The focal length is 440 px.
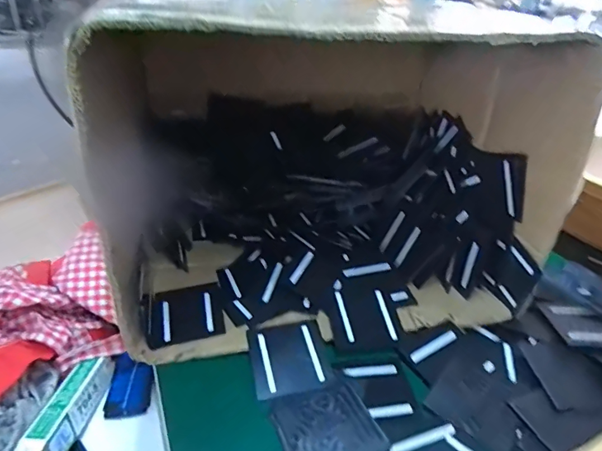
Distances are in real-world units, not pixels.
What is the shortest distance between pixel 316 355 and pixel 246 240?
0.228 m

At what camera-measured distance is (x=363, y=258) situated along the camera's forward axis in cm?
58.5

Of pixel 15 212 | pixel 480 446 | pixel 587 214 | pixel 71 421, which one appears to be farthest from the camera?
pixel 15 212

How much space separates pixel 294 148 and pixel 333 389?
1.325 feet

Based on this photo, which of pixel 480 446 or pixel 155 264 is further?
pixel 155 264

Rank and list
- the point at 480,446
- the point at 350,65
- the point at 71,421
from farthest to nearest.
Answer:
the point at 350,65
the point at 71,421
the point at 480,446

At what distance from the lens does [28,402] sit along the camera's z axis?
47.6 cm

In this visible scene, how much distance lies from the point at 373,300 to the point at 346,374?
0.098m

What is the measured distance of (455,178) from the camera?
0.599 m

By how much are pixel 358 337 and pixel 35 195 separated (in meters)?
1.002

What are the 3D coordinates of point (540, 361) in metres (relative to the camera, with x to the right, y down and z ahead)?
(0.251, 0.144, 0.470)

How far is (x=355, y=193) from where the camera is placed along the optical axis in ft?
2.133

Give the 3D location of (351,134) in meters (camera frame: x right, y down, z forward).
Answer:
(0.080, -0.145, 0.690)

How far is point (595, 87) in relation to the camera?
1.303 feet

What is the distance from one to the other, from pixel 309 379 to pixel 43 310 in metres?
0.356

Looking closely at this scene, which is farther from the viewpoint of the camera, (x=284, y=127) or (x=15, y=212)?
(x=15, y=212)

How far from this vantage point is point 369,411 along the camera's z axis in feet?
1.361

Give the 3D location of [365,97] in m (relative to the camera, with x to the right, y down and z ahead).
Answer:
(0.116, -0.233, 0.789)

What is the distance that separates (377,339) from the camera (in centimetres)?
48.0

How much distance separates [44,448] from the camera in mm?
412

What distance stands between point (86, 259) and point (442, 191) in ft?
1.625

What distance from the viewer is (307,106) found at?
0.694 meters

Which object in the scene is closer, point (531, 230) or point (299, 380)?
point (299, 380)
